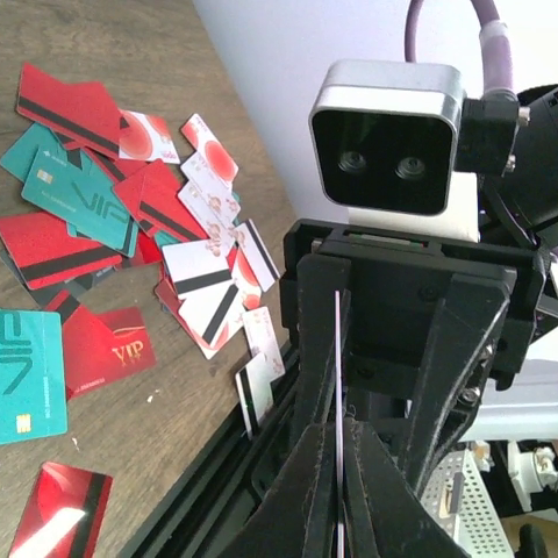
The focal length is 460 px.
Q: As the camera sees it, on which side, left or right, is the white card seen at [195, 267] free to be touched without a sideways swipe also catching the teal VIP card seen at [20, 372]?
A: right
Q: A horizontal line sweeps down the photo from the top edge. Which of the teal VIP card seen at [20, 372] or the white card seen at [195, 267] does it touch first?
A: the white card
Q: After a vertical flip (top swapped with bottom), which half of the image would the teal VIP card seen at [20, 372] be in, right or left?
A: left
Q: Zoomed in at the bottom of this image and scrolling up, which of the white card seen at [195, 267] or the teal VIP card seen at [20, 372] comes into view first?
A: the teal VIP card
